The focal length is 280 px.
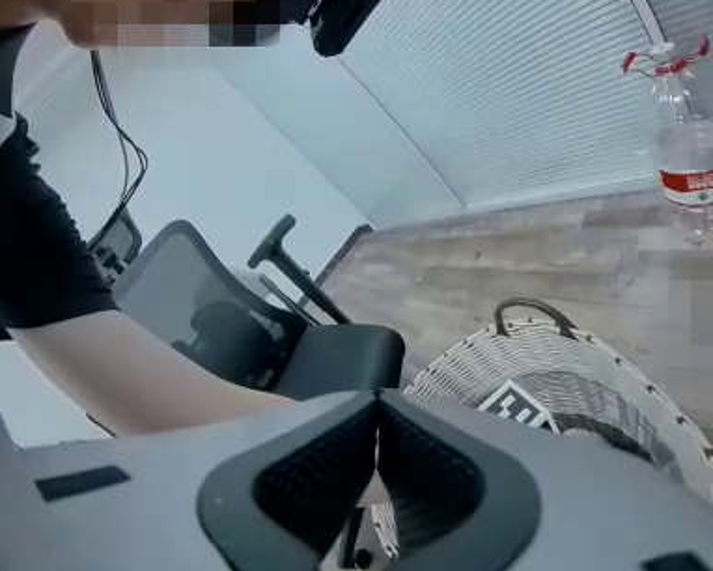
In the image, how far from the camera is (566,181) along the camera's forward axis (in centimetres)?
89.9

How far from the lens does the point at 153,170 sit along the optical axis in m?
1.945

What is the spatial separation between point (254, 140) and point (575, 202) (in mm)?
2332

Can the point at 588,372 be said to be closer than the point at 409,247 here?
Yes

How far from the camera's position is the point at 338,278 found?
93.05 inches

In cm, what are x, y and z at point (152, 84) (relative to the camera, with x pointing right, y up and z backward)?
(-180.7, 164.6, -179.0)

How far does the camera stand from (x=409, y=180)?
1.587 metres

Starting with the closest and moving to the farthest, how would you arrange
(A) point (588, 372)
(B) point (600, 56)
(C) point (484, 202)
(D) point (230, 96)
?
(A) point (588, 372), (B) point (600, 56), (C) point (484, 202), (D) point (230, 96)

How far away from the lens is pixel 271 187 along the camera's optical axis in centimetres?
226.7

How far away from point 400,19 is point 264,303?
1115 millimetres

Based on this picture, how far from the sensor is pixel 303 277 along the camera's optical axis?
0.651m

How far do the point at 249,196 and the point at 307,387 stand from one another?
200.8cm

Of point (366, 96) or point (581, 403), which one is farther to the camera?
point (366, 96)

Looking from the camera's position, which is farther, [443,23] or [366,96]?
[366,96]

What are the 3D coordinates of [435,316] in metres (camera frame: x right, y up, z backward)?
(0.337, -0.136, -1.174)

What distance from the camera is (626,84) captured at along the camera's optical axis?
0.469 m

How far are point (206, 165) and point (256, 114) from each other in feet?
1.988

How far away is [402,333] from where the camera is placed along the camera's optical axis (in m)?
1.270

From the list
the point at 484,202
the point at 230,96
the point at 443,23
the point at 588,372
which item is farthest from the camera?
the point at 230,96

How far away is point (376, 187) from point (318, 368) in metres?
1.545

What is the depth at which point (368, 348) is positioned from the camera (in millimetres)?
545

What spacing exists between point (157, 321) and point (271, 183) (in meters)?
1.784

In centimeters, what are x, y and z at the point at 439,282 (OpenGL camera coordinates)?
(39.4, 1.0, -130.0)
